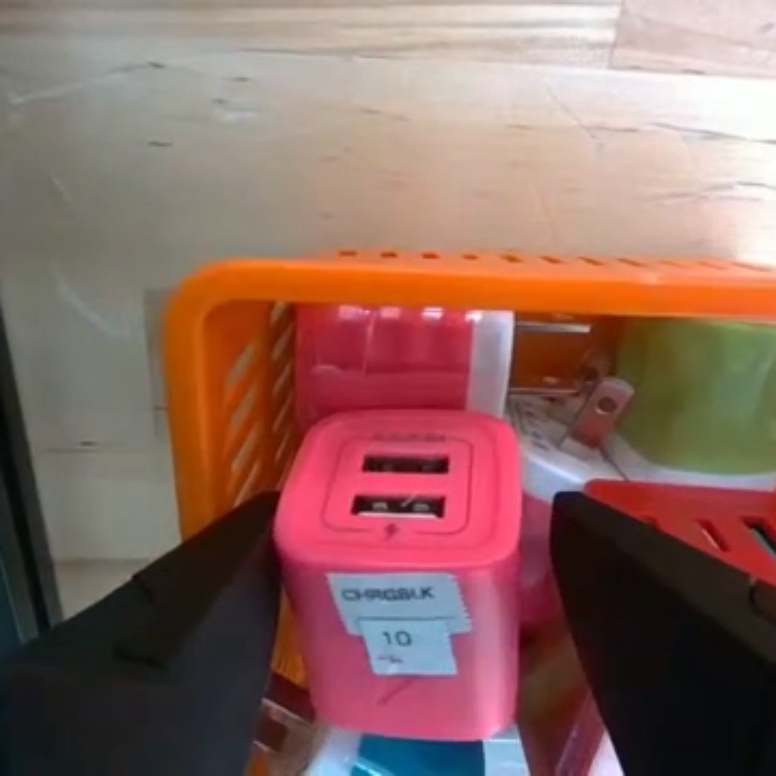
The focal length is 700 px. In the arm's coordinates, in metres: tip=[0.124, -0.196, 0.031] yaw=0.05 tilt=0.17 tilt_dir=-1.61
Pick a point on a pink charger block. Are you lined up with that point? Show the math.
Pink charger block: pixel (399, 509)
Where the gripper would land: (424, 516)
Error right in the picture ≈ -0.004 m
Error up in the picture ≈ 0.013 m
Picture right, in the arm's axes = (cos(yaw), sin(yaw)) = (cos(0.05), sin(0.05)) = (0.999, 0.050)
Picture up, in the arm's axes = (-sin(yaw), cos(yaw)) = (-0.050, 0.999)
Move = error right · picture right + error up · picture up = -0.004 · (0.999, 0.050) + 0.013 · (-0.050, 0.999) = (-0.005, 0.013) m
Goal = tip + move = (0.124, -0.196) + (-0.005, 0.013) = (0.119, -0.183) m
Distance to move = √((-0.005)² + 0.013²) = 0.014 m
Lined up (within 0.02 m)? 0.014 < 0.02, so yes
